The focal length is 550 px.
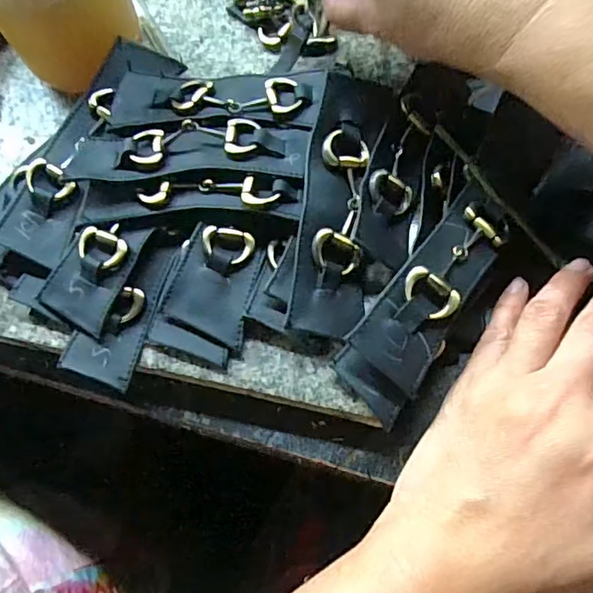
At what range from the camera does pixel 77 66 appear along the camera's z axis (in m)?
0.314

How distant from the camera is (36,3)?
27.5cm

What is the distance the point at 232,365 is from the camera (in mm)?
263

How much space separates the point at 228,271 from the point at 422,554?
0.494 ft

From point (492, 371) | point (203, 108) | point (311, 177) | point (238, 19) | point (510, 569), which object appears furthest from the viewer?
point (238, 19)

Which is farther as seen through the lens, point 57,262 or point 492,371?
point 57,262

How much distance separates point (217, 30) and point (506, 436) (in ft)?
0.955

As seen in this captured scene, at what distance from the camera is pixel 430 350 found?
245mm

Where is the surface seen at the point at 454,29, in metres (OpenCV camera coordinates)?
(0.064, -0.108, 0.222)

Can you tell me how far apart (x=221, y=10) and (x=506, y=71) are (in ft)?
0.693

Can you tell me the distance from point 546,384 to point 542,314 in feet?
0.102

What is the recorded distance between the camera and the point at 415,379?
242 millimetres

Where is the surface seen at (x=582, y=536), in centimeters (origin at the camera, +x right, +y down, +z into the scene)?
(10.5, 8.8, 20.0)

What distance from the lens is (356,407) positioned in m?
0.251

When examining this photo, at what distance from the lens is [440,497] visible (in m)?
0.224

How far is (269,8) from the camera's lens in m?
0.329

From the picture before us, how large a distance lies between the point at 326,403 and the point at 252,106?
0.156 metres

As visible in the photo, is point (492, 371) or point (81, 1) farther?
point (81, 1)

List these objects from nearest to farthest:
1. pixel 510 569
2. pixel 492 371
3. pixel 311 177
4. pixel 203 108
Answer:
pixel 510 569 < pixel 492 371 < pixel 311 177 < pixel 203 108

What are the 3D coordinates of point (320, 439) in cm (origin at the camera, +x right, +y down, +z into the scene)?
(1.2, 7.0, 26.7)

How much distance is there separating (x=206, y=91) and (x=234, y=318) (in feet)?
0.408

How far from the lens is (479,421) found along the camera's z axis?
227 mm

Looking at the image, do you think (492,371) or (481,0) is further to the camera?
(492,371)
